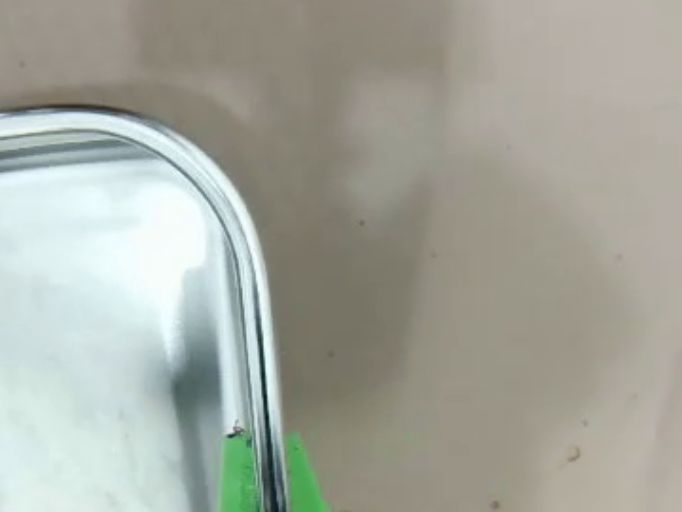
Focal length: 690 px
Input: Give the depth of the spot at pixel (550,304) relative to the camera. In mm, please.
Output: About 159 mm.
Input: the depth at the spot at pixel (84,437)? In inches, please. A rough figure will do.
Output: About 6 in.
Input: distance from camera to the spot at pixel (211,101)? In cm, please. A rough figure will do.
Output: About 15 cm.
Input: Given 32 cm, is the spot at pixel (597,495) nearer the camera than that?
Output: Yes.
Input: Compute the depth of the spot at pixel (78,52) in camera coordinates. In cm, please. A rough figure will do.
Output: About 15 cm.
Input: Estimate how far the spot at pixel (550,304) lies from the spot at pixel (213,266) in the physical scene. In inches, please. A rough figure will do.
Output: About 3 in.
